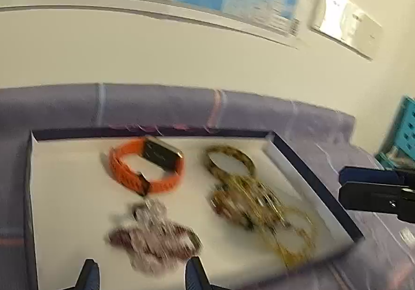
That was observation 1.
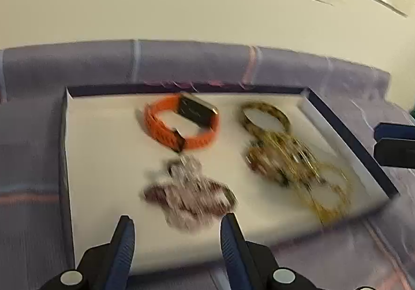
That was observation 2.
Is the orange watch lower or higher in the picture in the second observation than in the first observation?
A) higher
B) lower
A)
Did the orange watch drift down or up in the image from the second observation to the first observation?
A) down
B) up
A)
